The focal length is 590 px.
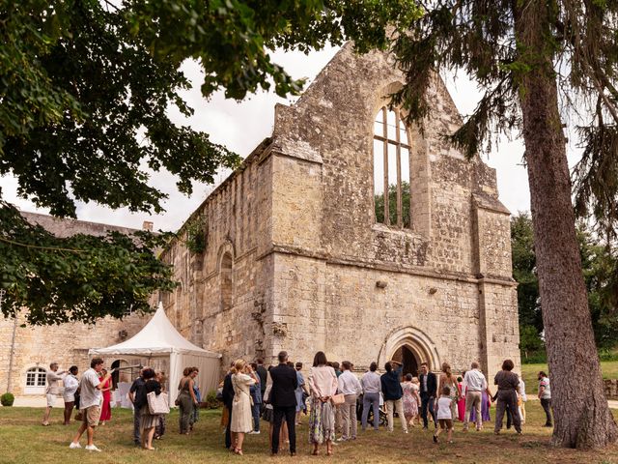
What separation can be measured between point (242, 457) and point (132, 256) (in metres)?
3.48

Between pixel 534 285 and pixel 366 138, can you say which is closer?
pixel 366 138

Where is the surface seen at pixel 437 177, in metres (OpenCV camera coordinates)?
(3.85, -1.63, 17.69)

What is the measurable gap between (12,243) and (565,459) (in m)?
7.49

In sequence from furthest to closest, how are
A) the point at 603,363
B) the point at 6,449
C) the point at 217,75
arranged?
the point at 603,363 → the point at 6,449 → the point at 217,75

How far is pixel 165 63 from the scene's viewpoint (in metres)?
7.85

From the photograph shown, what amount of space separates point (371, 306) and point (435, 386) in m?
3.64

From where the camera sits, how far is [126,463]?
26.4 feet

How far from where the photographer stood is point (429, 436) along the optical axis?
1075 cm

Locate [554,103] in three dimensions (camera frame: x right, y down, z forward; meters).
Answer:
(3.82, -1.99, 9.20)

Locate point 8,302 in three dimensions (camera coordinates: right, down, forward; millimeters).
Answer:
(-3480, 810, 6852)

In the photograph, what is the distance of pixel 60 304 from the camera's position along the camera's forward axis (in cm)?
705

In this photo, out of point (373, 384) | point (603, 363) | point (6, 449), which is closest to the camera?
point (6, 449)

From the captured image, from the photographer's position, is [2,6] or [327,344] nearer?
[2,6]

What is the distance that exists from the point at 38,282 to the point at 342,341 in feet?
31.3

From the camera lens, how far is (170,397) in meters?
16.2

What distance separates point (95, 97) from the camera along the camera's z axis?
25.8ft

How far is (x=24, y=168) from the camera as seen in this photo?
7230mm

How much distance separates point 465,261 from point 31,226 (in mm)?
13205

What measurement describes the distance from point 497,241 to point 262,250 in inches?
302

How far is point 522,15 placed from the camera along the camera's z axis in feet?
28.2

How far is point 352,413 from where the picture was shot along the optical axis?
410 inches

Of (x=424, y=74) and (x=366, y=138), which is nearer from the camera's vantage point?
(x=424, y=74)
